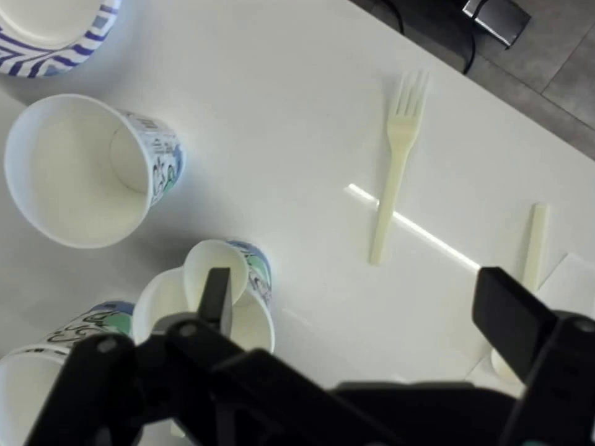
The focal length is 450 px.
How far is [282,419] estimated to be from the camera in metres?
0.079

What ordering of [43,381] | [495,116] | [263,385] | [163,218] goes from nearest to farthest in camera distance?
[263,385] < [43,381] < [495,116] < [163,218]

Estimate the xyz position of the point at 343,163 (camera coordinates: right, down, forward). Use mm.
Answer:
(35, -47, 357)

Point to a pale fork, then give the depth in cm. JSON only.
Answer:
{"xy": [395, 164], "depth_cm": 35.3}

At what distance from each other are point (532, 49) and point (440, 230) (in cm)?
89.1

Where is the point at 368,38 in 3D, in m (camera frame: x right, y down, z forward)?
(0.051, -0.133, 0.333)

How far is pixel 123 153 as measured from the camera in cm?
35.2

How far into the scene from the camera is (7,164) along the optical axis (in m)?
0.248

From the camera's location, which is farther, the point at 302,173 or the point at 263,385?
the point at 302,173

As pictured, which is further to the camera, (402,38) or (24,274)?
(24,274)

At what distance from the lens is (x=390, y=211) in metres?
0.361

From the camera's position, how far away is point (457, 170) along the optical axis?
35.2 cm

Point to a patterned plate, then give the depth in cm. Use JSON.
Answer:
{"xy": [19, 65], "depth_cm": 31.1}

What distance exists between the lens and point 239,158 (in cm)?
36.0

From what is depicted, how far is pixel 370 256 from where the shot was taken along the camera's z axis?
372 mm

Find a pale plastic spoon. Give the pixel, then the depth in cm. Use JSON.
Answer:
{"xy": [202, 255], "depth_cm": 24.9}

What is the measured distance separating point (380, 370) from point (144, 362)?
1.053 feet

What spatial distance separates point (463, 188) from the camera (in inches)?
13.97

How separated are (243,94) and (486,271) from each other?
247 mm

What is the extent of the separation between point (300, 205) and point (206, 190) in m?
0.078
